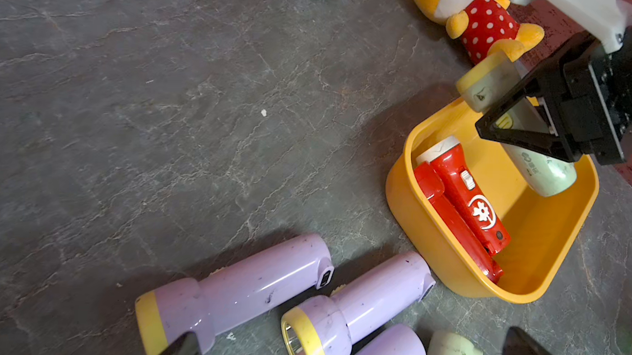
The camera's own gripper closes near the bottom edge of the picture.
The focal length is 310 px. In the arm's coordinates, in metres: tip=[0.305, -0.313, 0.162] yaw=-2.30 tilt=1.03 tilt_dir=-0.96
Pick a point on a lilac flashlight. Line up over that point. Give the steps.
Lilac flashlight: at (326, 324)
Going straight down, the gripper lands at: (277, 353)
Offset right in the picture ≈ 0.023 m
Offset up in the picture ≈ 0.015 m
Picture right, in the arm's axes = (cos(yaw), sin(yaw)) = (cos(-2.30), sin(-2.30)) = (-0.666, -0.746)
Picture up, in the arm's axes = (-sin(yaw), cos(yaw)) = (0.746, -0.666)
Move = offset right × picture right + offset up × picture up = 0.023 × (-0.666, -0.746) + 0.015 × (0.746, -0.666) = (-0.004, -0.027) m
Goal = tip + move = (0.305, -0.313) + (-0.004, -0.027) = (0.301, -0.340) m
Length of the move = √((-0.004)² + (-0.027)²) = 0.027 m
Lined up already (within 0.02 m)? 0.027 ≥ 0.02, so no
